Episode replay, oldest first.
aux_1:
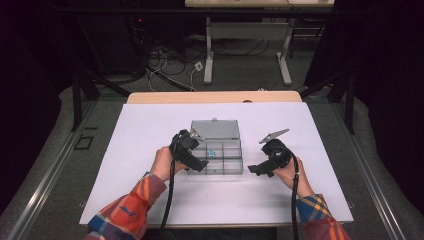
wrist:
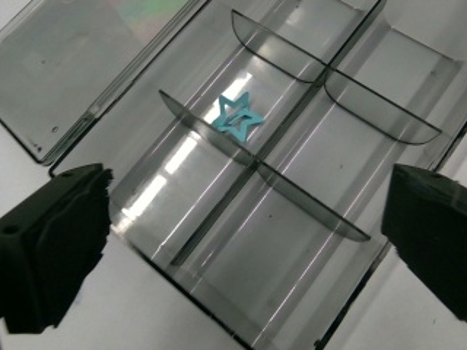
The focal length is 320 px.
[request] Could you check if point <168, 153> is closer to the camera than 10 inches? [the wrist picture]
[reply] yes
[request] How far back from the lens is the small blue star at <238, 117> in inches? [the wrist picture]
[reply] roughly 6.8 inches
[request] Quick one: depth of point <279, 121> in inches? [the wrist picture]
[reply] roughly 6.8 inches
